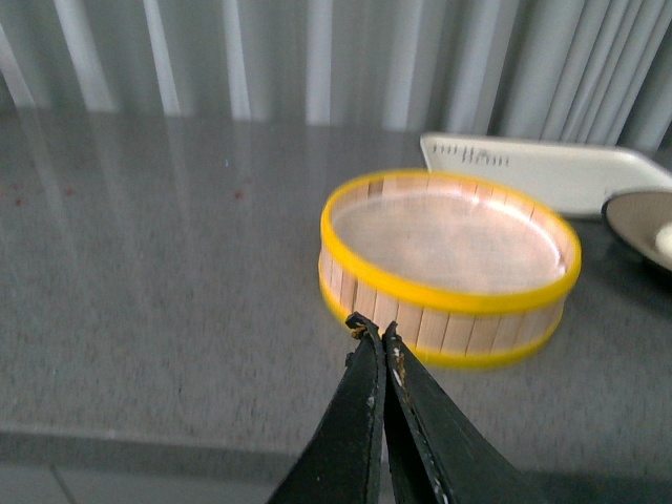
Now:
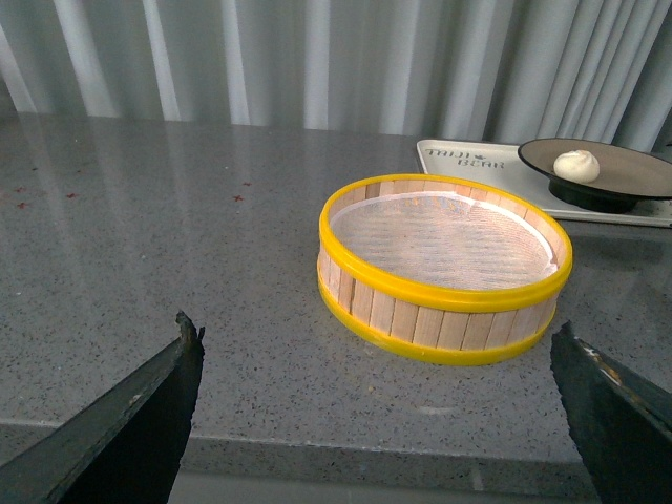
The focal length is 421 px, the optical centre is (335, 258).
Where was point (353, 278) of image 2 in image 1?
[355, 279]
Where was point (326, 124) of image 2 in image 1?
[327, 120]
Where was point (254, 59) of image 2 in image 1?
[255, 53]
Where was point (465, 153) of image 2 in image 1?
[469, 150]
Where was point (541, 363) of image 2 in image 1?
[547, 369]
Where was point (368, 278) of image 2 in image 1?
[370, 279]
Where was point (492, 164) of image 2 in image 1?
[497, 160]
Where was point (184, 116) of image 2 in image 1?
[184, 111]
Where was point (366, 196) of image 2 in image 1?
[369, 194]
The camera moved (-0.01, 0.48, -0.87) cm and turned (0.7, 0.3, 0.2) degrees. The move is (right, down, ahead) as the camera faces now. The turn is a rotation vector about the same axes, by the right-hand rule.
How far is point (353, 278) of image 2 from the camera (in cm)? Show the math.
Match in image 1: (355, 279)
Lens distortion: small
With the camera's turn undone = (355, 279) rotated by (-0.7, -0.3, -0.2) degrees = (353, 284)
Disparity in y = 284 − 278 = 6 px, too small to triangulate
Depth ≈ 31.5 cm
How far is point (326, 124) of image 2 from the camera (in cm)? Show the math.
Match in image 1: (327, 120)
Lens distortion: small
With the camera's turn undone = (327, 120) rotated by (-0.7, -0.3, -0.2) degrees = (324, 126)
Disparity in x = 324 − 326 = -2 px, too small to triangulate
Depth ≈ 81.5 cm
